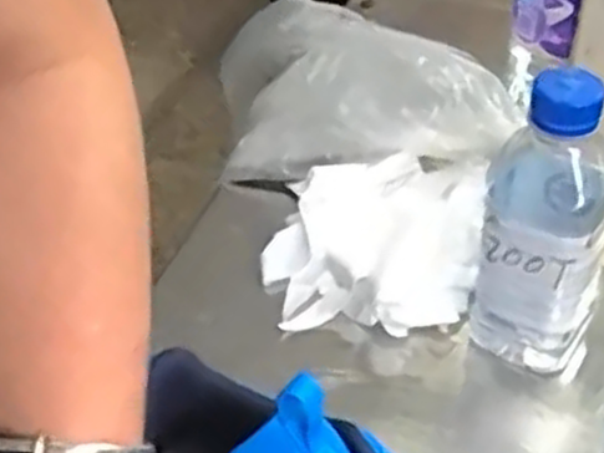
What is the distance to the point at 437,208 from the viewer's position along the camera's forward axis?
58.2 cm

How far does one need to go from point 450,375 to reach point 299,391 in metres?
0.208

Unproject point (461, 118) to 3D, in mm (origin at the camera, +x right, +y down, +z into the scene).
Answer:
(94, -64, 577)

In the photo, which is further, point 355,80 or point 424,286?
point 355,80

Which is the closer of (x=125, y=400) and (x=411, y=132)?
(x=125, y=400)

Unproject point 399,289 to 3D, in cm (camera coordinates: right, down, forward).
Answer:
(5.3, 3.4, 53.6)

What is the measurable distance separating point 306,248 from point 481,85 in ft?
0.474

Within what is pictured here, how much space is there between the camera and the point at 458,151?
0.583 m

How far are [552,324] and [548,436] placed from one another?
2.19 inches

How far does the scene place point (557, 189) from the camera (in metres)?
0.504

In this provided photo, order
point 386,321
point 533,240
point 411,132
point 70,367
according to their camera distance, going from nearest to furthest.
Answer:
point 70,367 → point 533,240 → point 386,321 → point 411,132

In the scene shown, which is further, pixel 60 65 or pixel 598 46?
pixel 598 46

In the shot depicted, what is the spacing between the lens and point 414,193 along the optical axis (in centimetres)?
59.3

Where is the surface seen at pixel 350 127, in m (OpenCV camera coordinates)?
(0.030, -0.061, 0.608)

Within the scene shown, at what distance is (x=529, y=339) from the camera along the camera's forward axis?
1.626 feet

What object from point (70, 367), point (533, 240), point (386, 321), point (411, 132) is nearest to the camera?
point (70, 367)

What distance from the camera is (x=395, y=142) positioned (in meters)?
0.595

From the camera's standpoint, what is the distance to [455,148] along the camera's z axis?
0.583 metres

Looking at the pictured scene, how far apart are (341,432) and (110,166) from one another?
0.415ft

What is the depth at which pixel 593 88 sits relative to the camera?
426 mm

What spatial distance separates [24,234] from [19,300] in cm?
2.1

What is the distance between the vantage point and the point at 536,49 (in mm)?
625

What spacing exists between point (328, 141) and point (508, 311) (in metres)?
0.180
